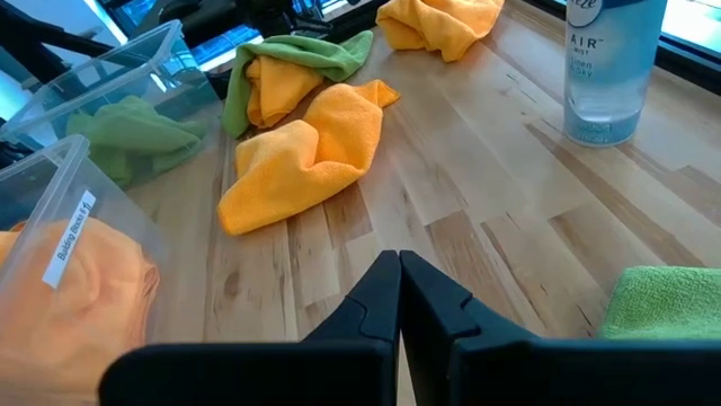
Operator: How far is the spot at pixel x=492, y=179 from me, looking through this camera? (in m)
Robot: 0.337
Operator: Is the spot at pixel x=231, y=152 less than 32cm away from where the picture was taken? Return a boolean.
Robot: false
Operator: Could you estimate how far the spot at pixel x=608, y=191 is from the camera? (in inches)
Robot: 11.4
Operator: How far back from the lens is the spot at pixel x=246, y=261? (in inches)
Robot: 15.0
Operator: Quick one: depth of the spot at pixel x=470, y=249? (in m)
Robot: 0.299
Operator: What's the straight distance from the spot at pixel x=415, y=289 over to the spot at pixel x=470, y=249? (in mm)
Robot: 230
